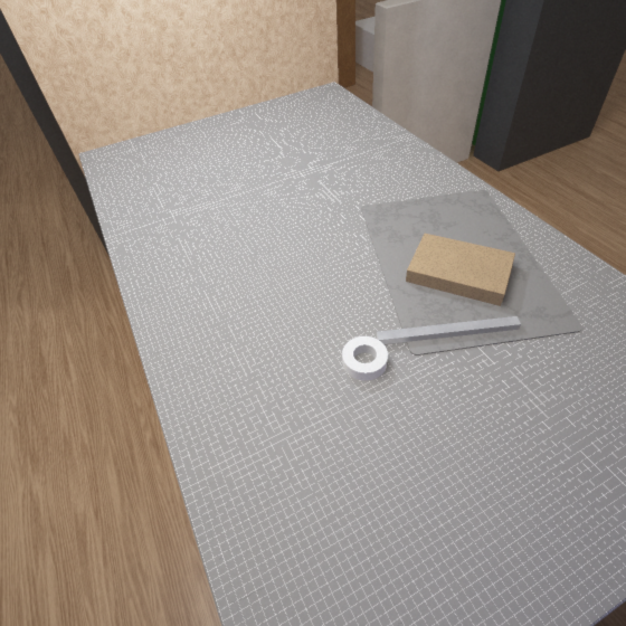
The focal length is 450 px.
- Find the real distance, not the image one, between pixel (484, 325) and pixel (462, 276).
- About 8.8 centimeters
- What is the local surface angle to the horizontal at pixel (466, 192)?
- About 5 deg
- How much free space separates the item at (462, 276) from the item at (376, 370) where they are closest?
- About 13.8 centimeters
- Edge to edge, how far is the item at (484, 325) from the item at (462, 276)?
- About 3.0 centimeters
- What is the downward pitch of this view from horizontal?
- About 48 deg
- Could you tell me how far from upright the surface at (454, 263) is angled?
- About 90 deg
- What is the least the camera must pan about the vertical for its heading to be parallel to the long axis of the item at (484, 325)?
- About 89 deg
